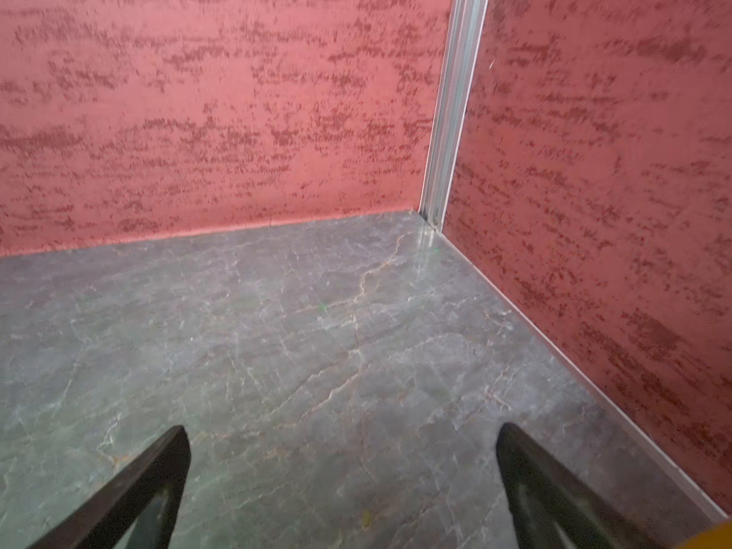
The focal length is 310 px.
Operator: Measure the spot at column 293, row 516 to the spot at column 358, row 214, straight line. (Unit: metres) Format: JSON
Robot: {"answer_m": 0.409}
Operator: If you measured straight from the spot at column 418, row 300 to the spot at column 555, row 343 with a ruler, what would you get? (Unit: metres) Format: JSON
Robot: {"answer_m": 0.160}
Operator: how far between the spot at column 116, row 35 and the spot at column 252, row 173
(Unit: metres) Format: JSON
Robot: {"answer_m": 0.194}
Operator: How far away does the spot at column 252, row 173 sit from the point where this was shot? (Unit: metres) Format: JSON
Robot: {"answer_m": 0.430}
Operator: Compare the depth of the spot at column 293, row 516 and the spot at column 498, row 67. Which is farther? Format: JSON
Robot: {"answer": "spot at column 498, row 67"}
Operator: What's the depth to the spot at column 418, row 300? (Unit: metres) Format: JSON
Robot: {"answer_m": 0.341}
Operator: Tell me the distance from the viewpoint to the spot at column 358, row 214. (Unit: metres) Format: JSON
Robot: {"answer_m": 0.520}
